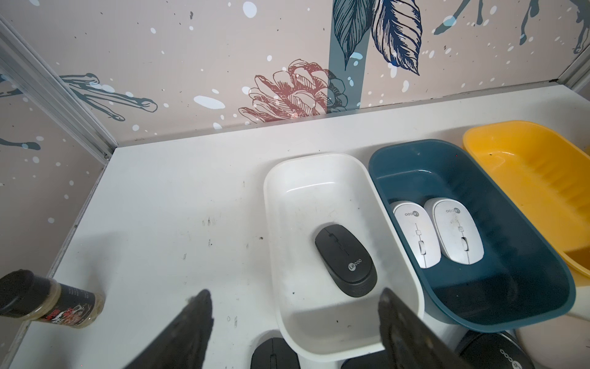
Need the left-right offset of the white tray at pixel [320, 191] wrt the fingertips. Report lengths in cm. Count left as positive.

-5.0

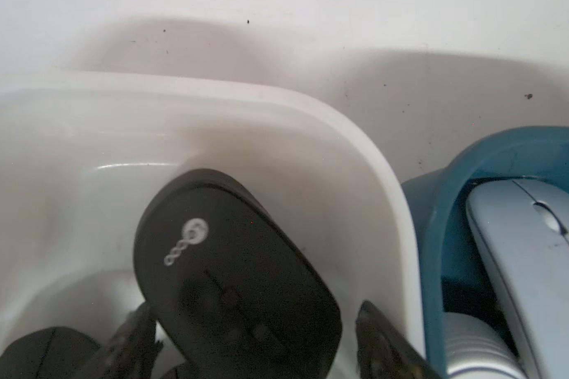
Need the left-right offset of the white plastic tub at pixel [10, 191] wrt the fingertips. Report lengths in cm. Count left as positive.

+10.2

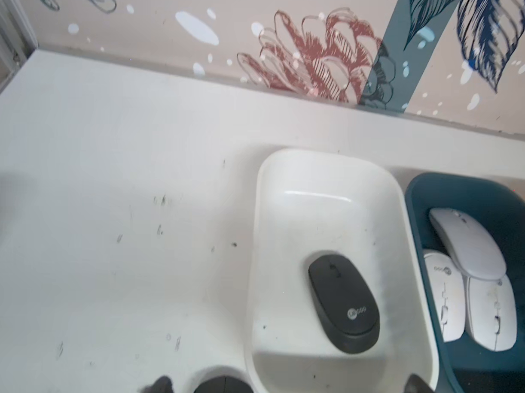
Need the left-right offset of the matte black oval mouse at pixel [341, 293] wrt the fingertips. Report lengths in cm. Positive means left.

-5.5

